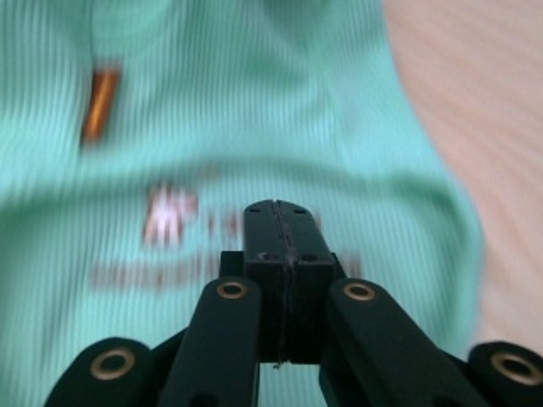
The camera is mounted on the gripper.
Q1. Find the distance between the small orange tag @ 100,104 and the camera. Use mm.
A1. approx. 157 mm

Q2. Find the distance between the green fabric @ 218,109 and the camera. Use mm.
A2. approx. 168 mm

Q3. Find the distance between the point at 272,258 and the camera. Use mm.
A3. approx. 72 mm

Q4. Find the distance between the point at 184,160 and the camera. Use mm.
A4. approx. 153 mm

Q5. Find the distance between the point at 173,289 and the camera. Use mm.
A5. approx. 130 mm

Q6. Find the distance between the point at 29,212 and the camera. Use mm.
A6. approx. 135 mm

